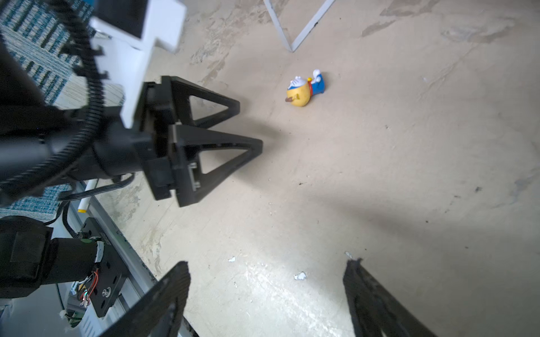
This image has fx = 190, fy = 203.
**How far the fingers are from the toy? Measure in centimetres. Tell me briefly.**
Looks like 17.7 cm.

